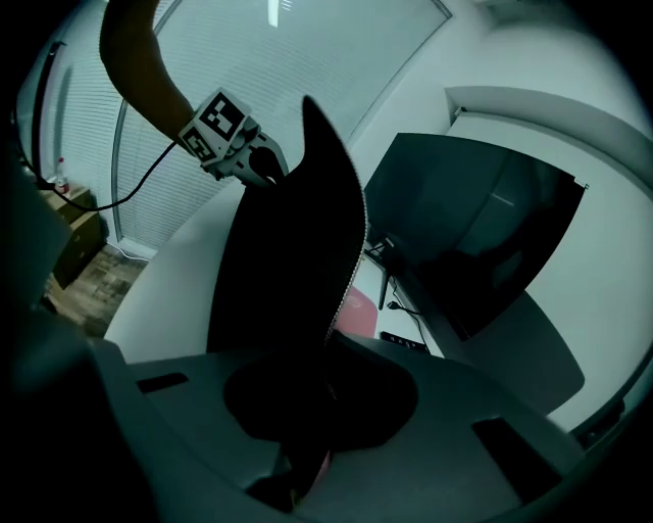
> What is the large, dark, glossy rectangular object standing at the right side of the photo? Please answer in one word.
Monitor
> How far back from the lens is the spot @ x=357, y=307? Roughly is fine.
The distance from the camera to the spot @ x=357, y=307 comes out to 295 mm.
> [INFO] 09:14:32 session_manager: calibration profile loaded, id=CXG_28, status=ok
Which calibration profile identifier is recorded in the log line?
The recorded calibration profile identifier is CXG_28.
> What is the depth value of pixel x=195, y=342? Roughly is fine.
Pixel x=195, y=342 is at a depth of 123 mm.
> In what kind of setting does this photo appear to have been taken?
The photo appears to have been taken in an indoor room with pale walls, a white table and a window covered by blinds.
> Which has more distance from the camera: pixel x=401, y=181 or pixel x=197, y=299?
Depth comparison of pixel x=197, y=299 and pixel x=401, y=181: the farther is pixel x=401, y=181.
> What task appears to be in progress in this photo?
A person wearing a marked device on the hand appears to be handling a piece of black material.
> how far away is pixel x=401, y=206 from the camera in this shot
Roughly is fine.
Pixel x=401, y=206 appears at a camera distance of 436 mm.
